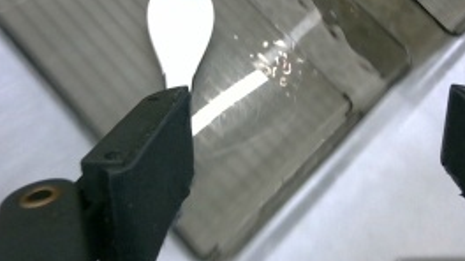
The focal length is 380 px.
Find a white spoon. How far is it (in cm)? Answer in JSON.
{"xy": [180, 6], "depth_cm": 25.4}
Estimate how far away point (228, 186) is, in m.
0.233
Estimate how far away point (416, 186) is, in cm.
26.9
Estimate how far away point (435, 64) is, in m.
0.323
